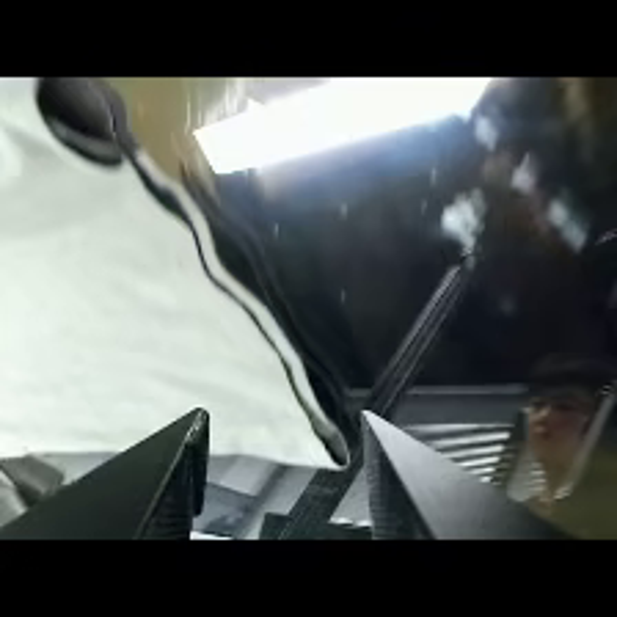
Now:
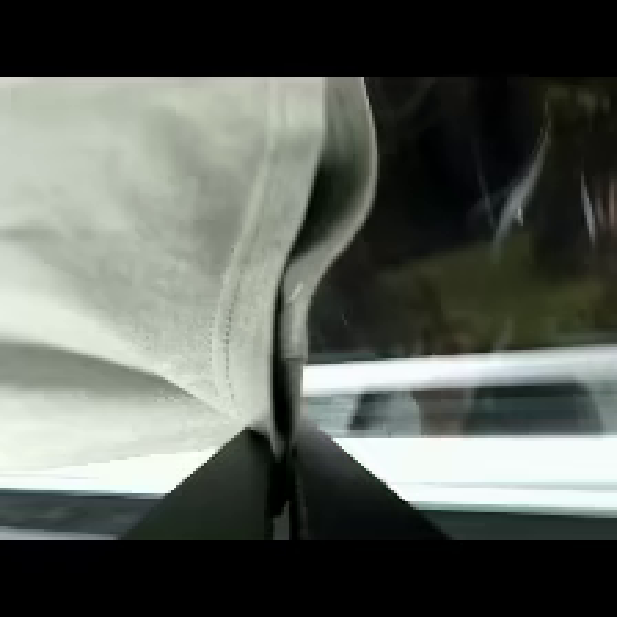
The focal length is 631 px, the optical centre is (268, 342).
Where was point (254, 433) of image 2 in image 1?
on the gripper
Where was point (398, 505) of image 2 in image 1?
on the gripper
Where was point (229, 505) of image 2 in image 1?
on the gripper
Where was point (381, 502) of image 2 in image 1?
on the gripper
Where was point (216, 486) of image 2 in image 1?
on the gripper
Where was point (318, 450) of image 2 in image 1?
on the gripper
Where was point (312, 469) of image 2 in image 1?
on the gripper
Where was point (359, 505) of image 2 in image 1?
on the gripper
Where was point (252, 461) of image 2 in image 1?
on the gripper
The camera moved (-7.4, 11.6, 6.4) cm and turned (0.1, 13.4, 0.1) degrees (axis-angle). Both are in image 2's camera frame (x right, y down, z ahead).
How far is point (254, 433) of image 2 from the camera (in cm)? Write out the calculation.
Same point in image 1: it moves with the camera, so can't triangulate
Depth ≈ 14.7 cm
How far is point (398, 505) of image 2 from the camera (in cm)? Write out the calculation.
Same point in image 1: it moves with the camera, so can't triangulate
Depth ≈ 11.0 cm
